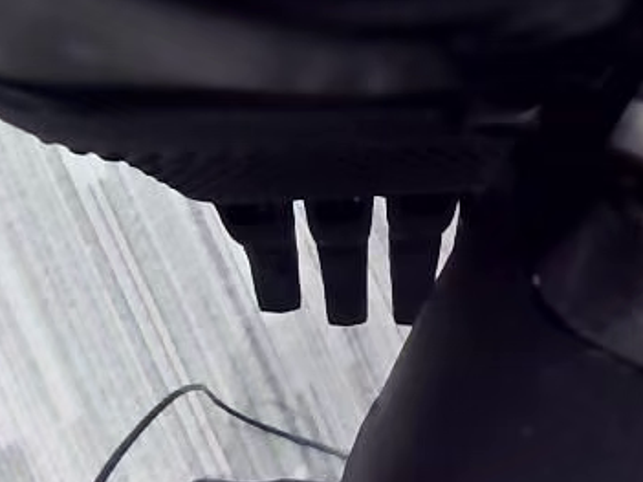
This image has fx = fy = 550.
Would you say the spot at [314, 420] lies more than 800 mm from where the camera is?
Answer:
no
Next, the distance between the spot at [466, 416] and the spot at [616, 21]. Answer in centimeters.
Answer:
8.3 cm
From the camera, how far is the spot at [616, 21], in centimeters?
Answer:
7.9 cm
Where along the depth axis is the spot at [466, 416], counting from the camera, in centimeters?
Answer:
12.1 cm
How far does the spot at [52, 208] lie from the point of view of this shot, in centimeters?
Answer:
69.1 cm
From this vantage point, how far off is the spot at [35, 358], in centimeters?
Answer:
66.0 cm
